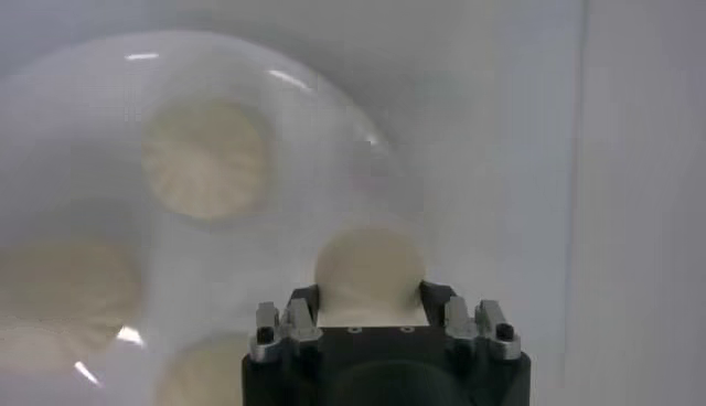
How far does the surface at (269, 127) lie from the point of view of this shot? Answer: The surface at (269, 127) appears at a camera distance of 26.3 centimeters.
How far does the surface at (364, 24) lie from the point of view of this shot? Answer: The surface at (364, 24) appears at a camera distance of 29.5 centimeters.
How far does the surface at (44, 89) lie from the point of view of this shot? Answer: The surface at (44, 89) appears at a camera distance of 20.7 centimeters.
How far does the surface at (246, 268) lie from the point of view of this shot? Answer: The surface at (246, 268) appears at a camera distance of 26.6 centimeters.
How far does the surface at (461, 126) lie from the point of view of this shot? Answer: The surface at (461, 126) appears at a camera distance of 32.9 centimeters.
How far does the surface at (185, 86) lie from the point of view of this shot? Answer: The surface at (185, 86) appears at a camera distance of 23.8 centimeters.
